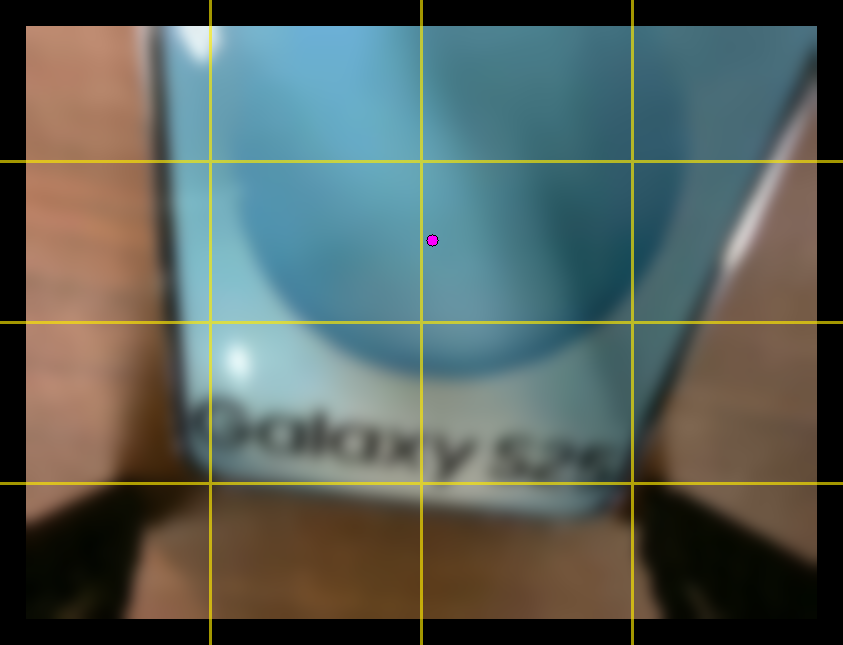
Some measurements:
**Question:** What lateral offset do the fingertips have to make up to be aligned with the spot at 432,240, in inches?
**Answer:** 0.2in right

